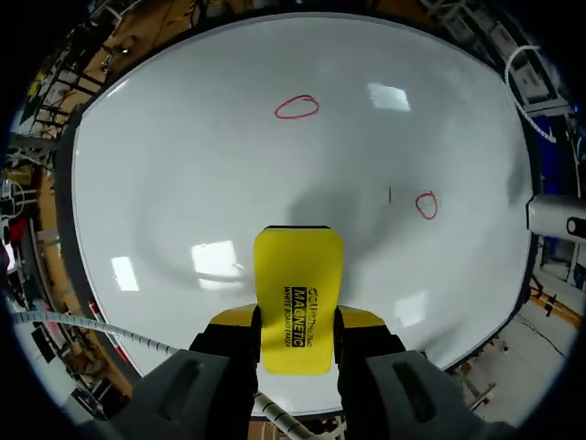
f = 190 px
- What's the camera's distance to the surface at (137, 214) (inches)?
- approx. 6.2 inches
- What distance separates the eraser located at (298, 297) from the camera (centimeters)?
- approx. 9.3 centimeters
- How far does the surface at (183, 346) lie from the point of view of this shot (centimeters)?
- approx. 18.1 centimeters
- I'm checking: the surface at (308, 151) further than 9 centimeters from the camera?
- yes
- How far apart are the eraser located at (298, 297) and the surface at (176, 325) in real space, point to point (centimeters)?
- approx. 19.0 centimeters
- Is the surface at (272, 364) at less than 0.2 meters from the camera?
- yes
